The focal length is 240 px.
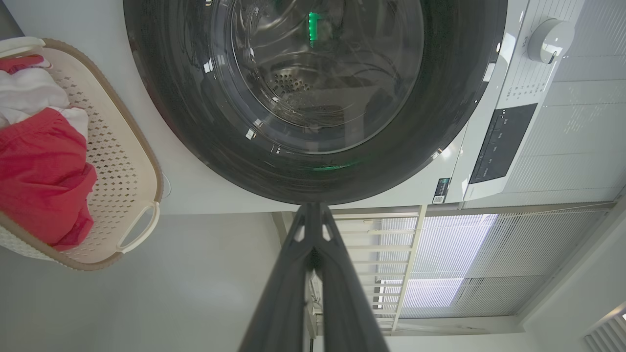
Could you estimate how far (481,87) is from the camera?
0.313 metres

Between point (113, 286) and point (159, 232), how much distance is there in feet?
0.558

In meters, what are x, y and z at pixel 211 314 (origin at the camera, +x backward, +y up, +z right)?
(-0.853, -0.448, -0.378)

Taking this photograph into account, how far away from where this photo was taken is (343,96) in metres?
0.390

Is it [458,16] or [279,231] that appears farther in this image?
[279,231]

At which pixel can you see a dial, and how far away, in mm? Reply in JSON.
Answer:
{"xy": [550, 33], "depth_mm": 304}

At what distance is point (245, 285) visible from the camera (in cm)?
117.9

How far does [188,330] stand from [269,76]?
2.526 ft

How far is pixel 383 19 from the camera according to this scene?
1.046ft

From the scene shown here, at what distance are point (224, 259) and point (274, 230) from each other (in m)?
0.743

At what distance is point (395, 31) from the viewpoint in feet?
1.055

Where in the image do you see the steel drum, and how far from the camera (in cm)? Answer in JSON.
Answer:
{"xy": [294, 85], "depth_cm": 39.5}

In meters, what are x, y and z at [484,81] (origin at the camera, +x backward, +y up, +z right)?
(-0.307, 0.144, 0.222)

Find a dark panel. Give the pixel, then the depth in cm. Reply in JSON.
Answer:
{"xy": [504, 143], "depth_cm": 41.9}

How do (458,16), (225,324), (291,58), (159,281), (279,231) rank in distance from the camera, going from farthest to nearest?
(279,231) > (225,324) > (159,281) > (291,58) > (458,16)

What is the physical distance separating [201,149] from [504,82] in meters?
0.486

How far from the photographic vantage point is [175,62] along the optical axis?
0.318 m

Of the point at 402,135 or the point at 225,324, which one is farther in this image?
the point at 225,324

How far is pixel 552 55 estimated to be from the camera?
1.052ft

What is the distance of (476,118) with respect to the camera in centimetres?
38.7
